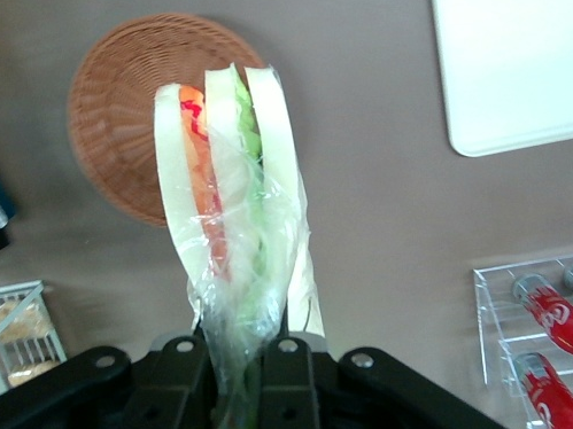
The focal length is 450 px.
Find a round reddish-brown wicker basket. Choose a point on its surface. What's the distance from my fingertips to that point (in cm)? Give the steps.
Where the fingertips would meet: pixel (250, 308), depth ≈ 16.3 cm
Round reddish-brown wicker basket: pixel (148, 53), depth ≈ 61.3 cm
Ahead = object depth - fingertip depth = 61.3 - 16.3 = 45.0 cm
Right of the fingertips ≈ -17.4 cm
Down from the fingertips ≈ -20.7 cm
Distance = √(ahead² + right² + down²) = √(45.0² + (-17.4)² + (-20.7)²) = 52.5 cm
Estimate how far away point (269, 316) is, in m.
0.13
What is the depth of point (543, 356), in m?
0.73
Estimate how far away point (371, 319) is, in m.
0.73
